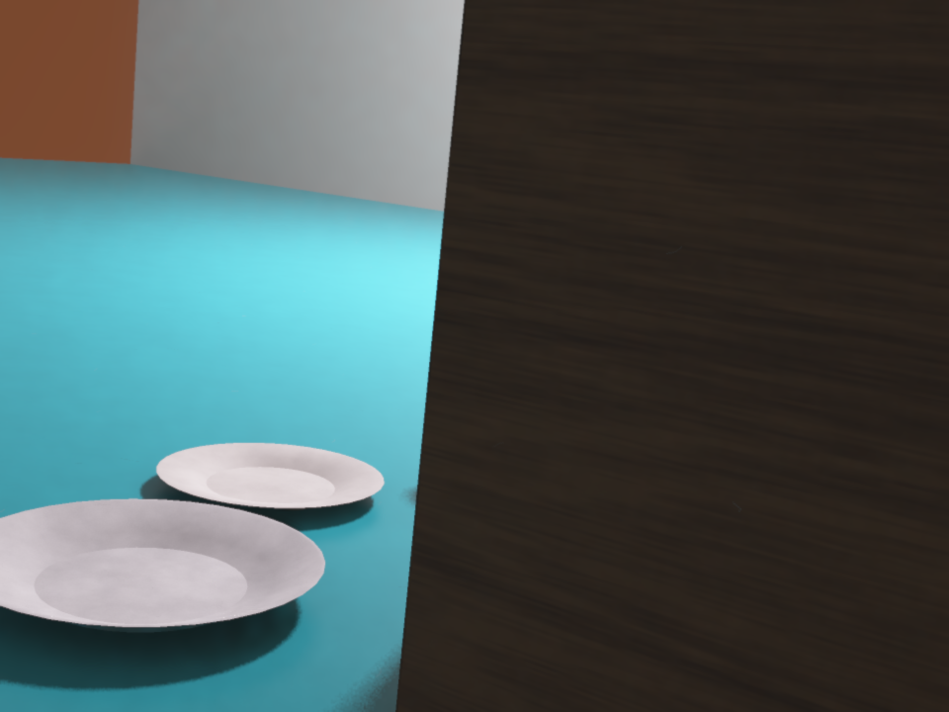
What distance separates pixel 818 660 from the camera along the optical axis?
421mm

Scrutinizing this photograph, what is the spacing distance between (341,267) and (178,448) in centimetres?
155.0

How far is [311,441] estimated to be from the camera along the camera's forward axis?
1234 millimetres

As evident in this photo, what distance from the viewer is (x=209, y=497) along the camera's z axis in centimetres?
97.7

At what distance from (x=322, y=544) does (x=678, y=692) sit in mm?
527

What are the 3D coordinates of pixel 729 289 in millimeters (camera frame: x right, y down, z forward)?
(87, -23, 426)

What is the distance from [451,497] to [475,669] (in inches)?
2.75

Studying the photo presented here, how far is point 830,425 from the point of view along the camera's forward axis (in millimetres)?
411

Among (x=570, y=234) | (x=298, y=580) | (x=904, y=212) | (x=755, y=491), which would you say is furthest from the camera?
(x=298, y=580)

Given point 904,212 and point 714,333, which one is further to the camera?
point 714,333

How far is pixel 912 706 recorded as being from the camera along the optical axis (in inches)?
15.92

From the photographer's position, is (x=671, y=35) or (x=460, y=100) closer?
(x=671, y=35)

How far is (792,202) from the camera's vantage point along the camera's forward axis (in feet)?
1.348

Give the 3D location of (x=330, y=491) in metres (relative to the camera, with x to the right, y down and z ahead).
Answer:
(-0.123, 0.116, 1.062)

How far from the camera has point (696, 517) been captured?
0.440 metres

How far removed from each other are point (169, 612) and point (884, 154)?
1.798 feet

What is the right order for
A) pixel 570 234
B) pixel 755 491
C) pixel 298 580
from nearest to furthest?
1. pixel 755 491
2. pixel 570 234
3. pixel 298 580

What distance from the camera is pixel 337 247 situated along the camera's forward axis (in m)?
3.083

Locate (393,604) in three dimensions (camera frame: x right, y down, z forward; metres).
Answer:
(-0.054, 0.167, 0.839)

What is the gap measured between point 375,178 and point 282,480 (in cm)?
402.4

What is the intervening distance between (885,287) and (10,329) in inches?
56.91

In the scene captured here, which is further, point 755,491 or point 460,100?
point 460,100

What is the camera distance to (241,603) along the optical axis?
799 millimetres
